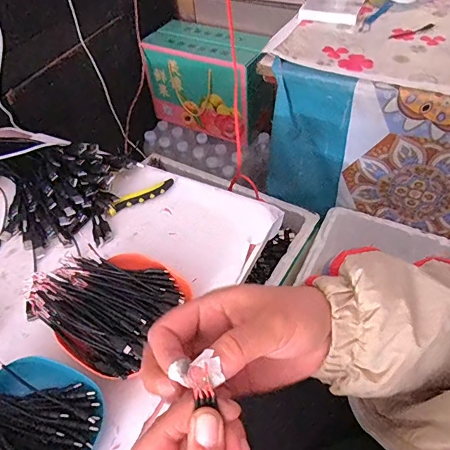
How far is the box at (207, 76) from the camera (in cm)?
110.1
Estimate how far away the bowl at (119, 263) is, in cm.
45.8
